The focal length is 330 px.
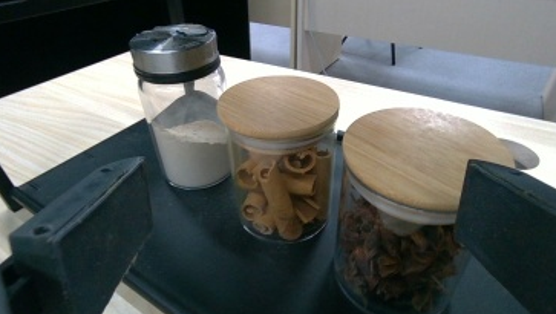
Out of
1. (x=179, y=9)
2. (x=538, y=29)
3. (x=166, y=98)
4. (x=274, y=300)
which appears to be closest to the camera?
(x=274, y=300)

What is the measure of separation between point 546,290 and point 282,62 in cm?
223.4

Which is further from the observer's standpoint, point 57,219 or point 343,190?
point 343,190

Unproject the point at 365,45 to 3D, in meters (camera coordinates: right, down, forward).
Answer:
(0.646, -0.830, 2.458)

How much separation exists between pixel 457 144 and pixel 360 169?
4.6 cm

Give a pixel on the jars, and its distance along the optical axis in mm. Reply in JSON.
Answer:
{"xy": [284, 153], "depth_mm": 170}

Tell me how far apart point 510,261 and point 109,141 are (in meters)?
0.308

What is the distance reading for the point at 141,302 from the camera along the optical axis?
19.2cm

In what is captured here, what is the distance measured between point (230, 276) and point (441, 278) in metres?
0.112

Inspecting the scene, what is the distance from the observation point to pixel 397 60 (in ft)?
7.206

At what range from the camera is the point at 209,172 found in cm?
24.2

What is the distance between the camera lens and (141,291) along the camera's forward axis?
188 mm

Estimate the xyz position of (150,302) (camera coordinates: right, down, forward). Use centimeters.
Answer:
(-7.1, 8.1, 18.5)

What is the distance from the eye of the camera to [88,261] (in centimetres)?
6.2

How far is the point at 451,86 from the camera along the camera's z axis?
6.181ft

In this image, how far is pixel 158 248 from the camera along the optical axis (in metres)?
0.212

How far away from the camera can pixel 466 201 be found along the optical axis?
0.300ft

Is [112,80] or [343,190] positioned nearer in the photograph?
[343,190]
